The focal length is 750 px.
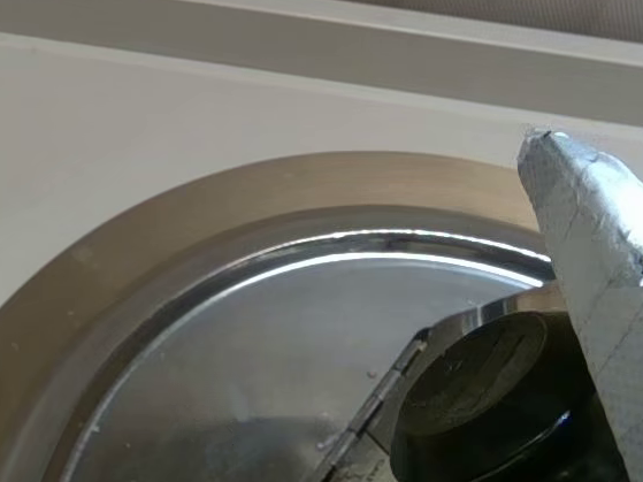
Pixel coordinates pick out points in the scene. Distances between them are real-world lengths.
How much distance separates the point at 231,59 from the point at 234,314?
0.362 ft

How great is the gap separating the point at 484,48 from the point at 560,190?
15.5 cm

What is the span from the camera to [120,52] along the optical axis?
0.259m

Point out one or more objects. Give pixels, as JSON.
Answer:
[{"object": "black knob", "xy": [491, 405]}, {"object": "bronze ring", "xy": [24, 342]}]

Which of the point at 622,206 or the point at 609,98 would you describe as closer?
the point at 622,206

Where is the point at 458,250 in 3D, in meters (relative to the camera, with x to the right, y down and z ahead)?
(0.036, 0.002, 0.217)

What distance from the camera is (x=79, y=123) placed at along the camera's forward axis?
230 mm

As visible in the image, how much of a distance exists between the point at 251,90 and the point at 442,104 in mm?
70

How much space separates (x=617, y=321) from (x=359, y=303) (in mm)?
100

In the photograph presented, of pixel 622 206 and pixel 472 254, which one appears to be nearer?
pixel 622 206

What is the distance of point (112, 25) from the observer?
262 mm

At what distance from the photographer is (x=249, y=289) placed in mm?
203

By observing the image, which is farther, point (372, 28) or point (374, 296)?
point (372, 28)

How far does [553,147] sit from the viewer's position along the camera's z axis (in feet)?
0.429

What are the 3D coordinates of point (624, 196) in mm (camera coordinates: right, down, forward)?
(43, -7, 119)

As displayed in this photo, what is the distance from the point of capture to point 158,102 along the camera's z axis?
242 mm

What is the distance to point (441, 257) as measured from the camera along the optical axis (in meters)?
0.218

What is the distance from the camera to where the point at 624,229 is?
0.113 metres
